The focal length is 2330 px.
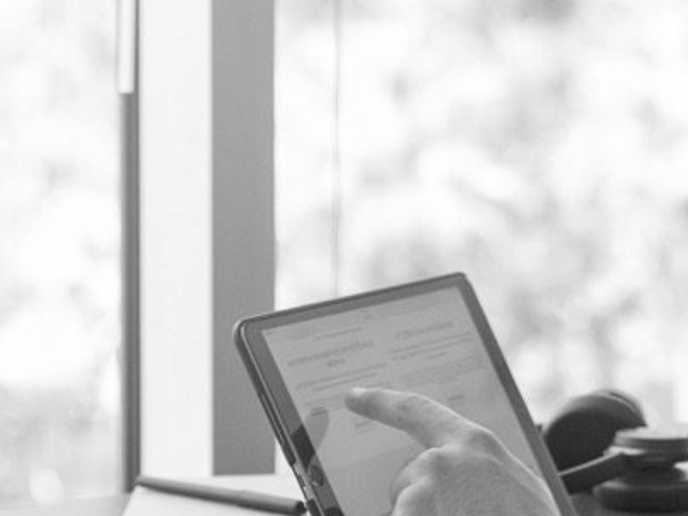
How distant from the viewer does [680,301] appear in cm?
267

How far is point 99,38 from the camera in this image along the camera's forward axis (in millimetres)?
2230

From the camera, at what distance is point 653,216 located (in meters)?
2.64

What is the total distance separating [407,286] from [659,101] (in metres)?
1.26

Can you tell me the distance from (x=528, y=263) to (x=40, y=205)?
585 mm

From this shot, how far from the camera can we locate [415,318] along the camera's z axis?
1.42m

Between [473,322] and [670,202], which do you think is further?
[670,202]

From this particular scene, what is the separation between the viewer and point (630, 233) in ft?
8.64

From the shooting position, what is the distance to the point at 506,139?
8.30 ft

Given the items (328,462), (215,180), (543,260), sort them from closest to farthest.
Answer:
(328,462) → (215,180) → (543,260)

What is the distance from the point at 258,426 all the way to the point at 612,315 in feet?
1.94

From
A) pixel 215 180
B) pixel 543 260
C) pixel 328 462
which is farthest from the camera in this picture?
pixel 543 260

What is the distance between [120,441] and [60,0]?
418mm

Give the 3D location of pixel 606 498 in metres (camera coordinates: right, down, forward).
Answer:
(0.19, 0.17, 1.64)

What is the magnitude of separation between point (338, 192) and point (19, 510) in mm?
699

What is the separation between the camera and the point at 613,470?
163 cm

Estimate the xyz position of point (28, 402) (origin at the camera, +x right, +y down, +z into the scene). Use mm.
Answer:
(-295, 137, 2245)

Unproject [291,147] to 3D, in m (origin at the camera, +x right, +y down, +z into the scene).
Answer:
(-0.05, -0.10, 2.23)

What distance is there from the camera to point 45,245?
223 centimetres

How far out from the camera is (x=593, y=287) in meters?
2.61

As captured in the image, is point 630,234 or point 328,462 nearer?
point 328,462

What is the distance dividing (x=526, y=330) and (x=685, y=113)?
12.9 inches

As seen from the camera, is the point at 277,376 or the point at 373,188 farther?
the point at 373,188
